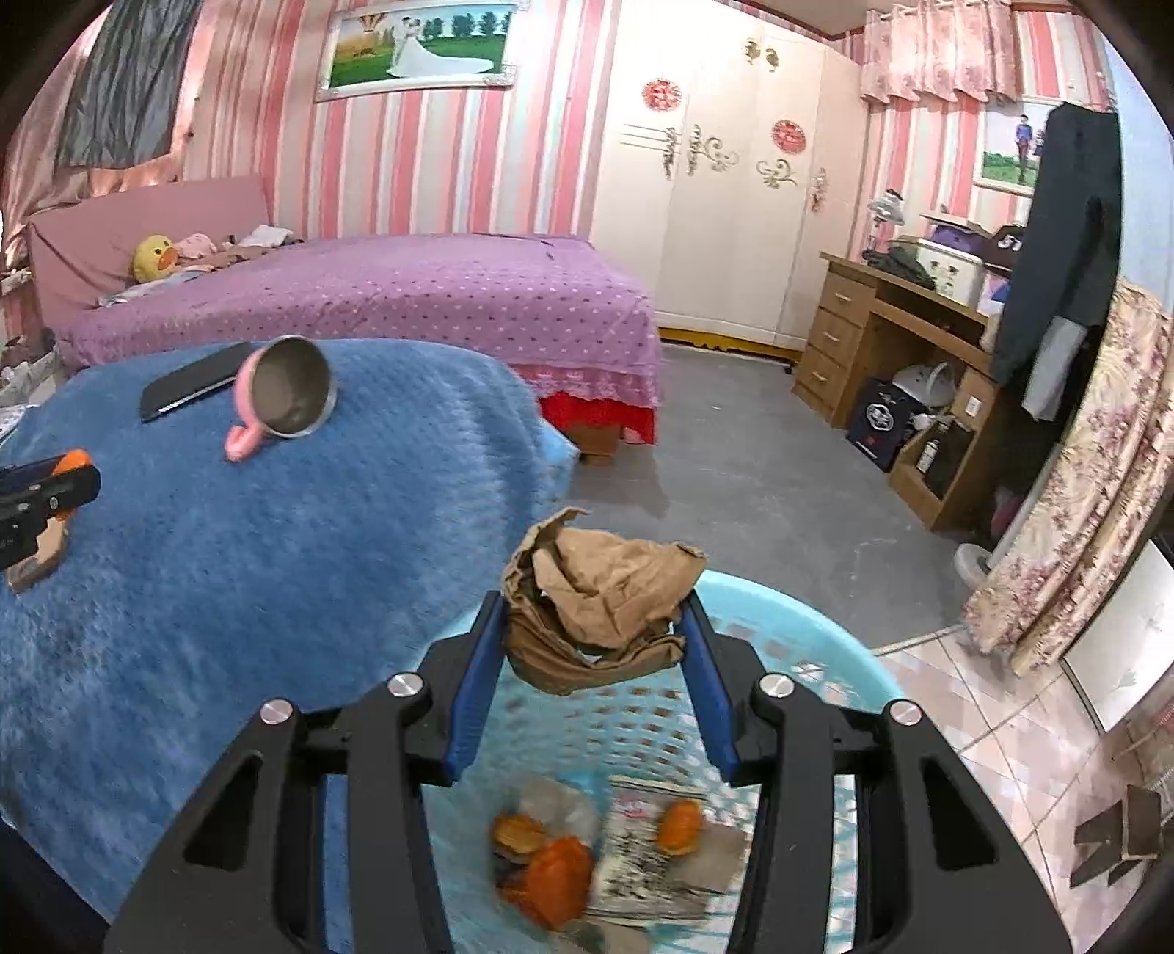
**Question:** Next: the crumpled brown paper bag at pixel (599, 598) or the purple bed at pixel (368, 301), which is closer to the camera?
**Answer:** crumpled brown paper bag

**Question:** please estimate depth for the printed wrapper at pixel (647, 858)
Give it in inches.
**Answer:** 9.1

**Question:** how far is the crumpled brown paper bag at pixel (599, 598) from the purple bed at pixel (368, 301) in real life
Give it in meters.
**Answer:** 1.028

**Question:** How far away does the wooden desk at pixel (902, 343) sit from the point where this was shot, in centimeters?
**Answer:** 153.0

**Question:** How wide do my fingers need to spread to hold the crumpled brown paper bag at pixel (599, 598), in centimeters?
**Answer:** 4.3

